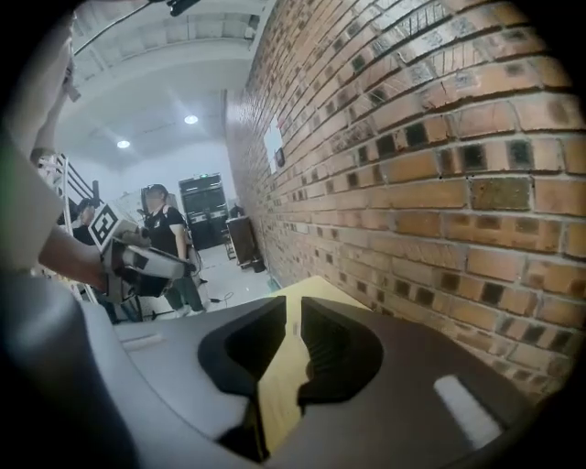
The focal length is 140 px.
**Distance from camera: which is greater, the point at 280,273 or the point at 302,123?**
The point at 280,273 is more distant.

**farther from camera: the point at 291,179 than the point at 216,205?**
no

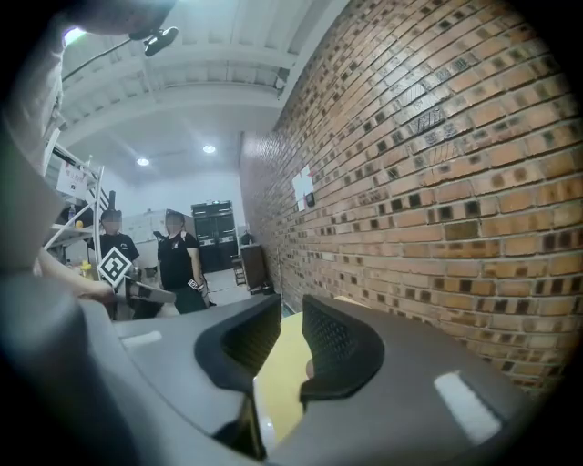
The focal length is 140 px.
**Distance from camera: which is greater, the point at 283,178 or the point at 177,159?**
The point at 177,159 is more distant.

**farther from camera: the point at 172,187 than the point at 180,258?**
yes

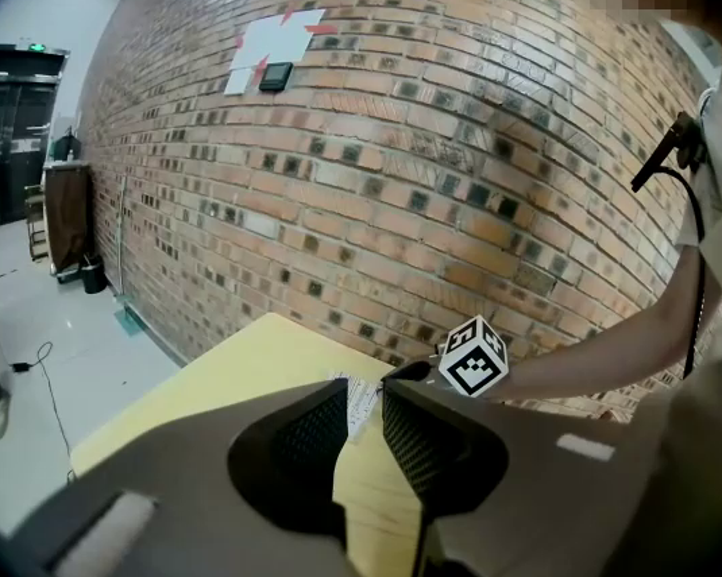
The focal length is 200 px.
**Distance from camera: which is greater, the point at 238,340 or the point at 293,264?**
The point at 293,264 is more distant.

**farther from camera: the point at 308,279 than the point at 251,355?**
yes

